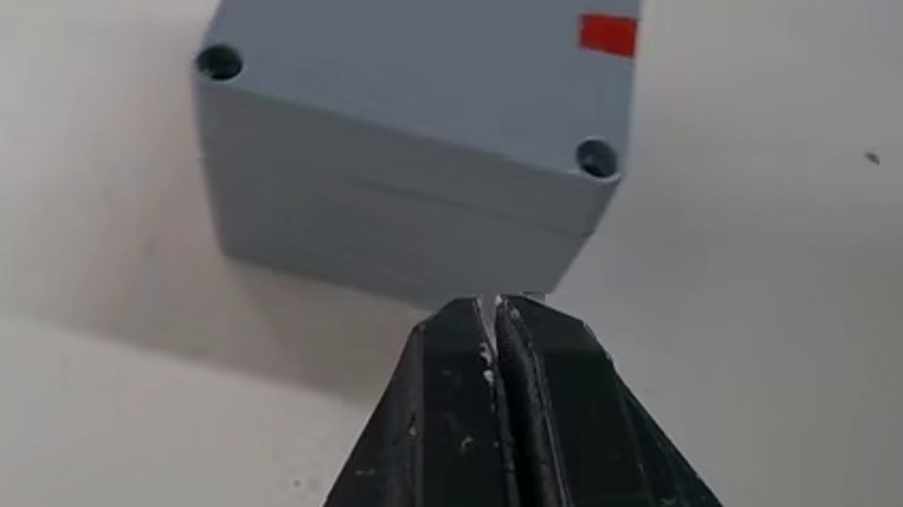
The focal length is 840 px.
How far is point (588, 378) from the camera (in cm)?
7.4
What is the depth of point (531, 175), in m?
0.14
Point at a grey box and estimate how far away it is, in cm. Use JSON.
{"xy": [416, 62], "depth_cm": 13.8}
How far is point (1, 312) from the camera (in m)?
0.17
